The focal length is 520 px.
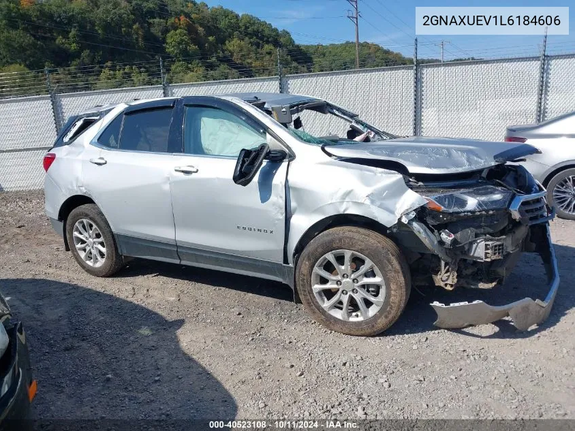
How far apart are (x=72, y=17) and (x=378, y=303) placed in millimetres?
50531

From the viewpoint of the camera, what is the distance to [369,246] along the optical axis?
372 cm

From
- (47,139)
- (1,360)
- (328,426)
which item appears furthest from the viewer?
(47,139)

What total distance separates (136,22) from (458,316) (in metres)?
50.9

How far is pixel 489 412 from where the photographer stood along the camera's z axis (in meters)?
2.98

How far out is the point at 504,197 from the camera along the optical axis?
3732 millimetres

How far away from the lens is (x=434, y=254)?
148 inches

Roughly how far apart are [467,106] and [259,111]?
8943 millimetres

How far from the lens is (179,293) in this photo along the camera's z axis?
5007 millimetres

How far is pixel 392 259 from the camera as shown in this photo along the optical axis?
3.67 meters

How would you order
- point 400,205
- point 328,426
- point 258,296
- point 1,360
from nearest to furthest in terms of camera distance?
point 1,360
point 328,426
point 400,205
point 258,296

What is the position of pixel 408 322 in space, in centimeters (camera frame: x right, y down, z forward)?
(98, 86, 416)

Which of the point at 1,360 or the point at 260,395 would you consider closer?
the point at 1,360

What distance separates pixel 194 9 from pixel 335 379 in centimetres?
5550

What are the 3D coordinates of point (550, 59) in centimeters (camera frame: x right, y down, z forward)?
(575, -341, 1127)

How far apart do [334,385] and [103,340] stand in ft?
6.25

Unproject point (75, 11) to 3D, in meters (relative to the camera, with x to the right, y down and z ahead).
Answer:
(-19.32, -18.60, 46.93)

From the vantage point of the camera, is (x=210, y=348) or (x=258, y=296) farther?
(x=258, y=296)

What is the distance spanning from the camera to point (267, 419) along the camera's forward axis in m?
3.04

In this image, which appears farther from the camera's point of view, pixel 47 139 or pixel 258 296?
pixel 47 139

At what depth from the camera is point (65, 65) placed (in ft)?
146

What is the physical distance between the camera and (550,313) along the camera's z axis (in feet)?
13.7

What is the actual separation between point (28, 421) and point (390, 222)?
2474 mm
